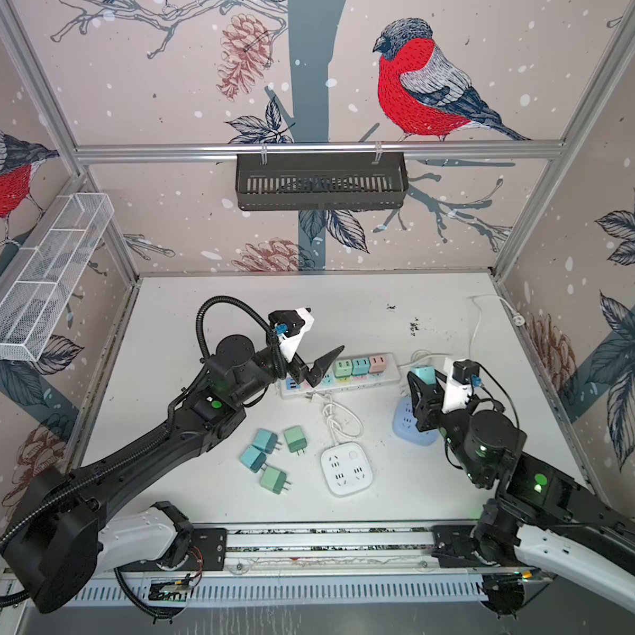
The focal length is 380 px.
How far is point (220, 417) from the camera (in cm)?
57.6
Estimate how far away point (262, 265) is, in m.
1.260
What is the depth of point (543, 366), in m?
1.062
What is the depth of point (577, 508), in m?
0.509
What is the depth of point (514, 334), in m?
1.083
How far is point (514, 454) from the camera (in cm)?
50.0
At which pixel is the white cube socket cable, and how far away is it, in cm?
(341, 418), 92.4 cm
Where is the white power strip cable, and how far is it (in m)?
(519, 320), 1.144 m
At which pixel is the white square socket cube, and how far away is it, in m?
(346, 467), 0.824 m
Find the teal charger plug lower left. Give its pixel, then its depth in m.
(254, 459), 0.841 m
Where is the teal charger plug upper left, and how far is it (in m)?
(266, 440), 0.871 m
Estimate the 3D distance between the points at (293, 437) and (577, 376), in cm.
69.7
